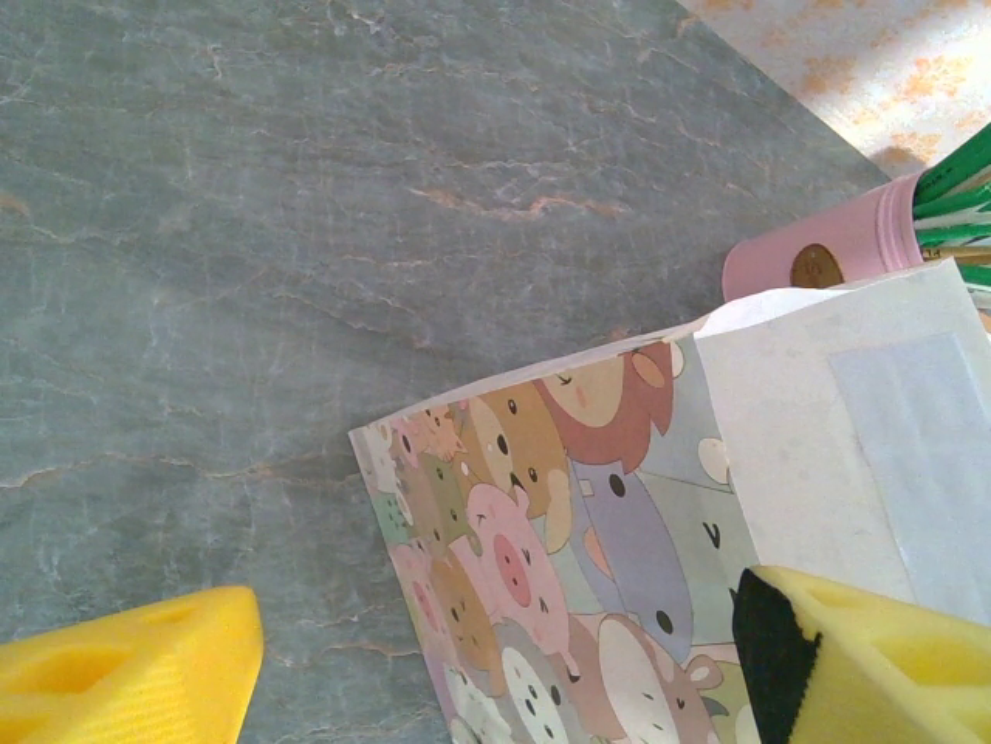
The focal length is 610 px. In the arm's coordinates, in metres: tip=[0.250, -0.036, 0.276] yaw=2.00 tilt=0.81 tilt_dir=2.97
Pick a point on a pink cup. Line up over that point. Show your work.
Pink cup: pixel (861, 239)
Going straight down, the gripper lands at: (244, 525)
Error right in the picture ≈ 0.372 m
Error up in the picture ≈ 0.184 m
Picture right, in the arm's axes = (cos(yaw), sin(yaw)) = (cos(2.00), sin(2.00)) = (-0.416, 0.909)
Picture up, in the arm's axes = (-sin(yaw), cos(yaw)) = (-0.909, -0.416)
Move = error right * picture right + error up * picture up = 0.372 * (-0.416, 0.909) + 0.184 * (-0.909, -0.416) = (-0.322, 0.262) m
Goal = tip + move = (0.250, -0.036) + (-0.322, 0.262) = (-0.072, 0.226) m
Length of the move = sqrt((-0.322)^2 + 0.262^2) = 0.415 m
Lined up to begin with (within 0.02 m)? 0.415 >= 0.02, so no
